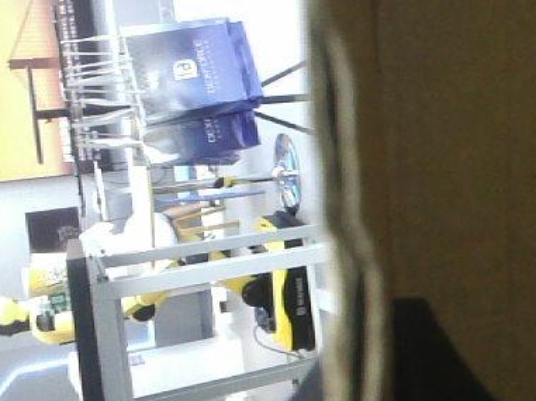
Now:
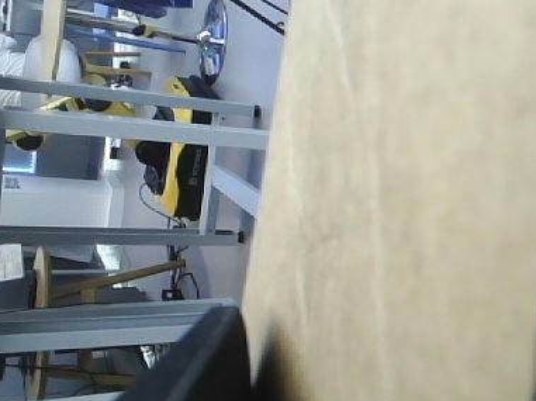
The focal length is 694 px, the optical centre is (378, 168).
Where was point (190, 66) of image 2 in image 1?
[272, 204]
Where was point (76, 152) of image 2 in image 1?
[188, 313]
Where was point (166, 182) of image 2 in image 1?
[277, 318]
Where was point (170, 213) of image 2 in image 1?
[288, 348]
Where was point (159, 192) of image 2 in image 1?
[272, 329]
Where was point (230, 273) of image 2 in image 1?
hidden
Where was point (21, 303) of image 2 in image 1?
out of view
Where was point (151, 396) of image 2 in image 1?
on the gripper
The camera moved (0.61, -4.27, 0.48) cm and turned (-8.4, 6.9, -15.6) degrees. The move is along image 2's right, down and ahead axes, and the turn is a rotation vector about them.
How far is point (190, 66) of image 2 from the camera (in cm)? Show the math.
Same point in image 1: (272, 204)
Lens distortion: small
Without the rotation = (272, 204) rotated by (8.4, -6.9, 15.6) degrees = (192, 60)
Disparity in y = 60 - 66 = -6 px, too small to triangulate
Depth: about 373.3 cm
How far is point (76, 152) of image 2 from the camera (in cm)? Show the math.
Same point in image 1: (188, 313)
Lens distortion: small
Without the rotation = (188, 313) rotated by (8.4, -6.9, 15.6) degrees = (79, 145)
Disparity in y = 145 - 152 = -7 px, too small to triangulate
Depth: about 537.9 cm
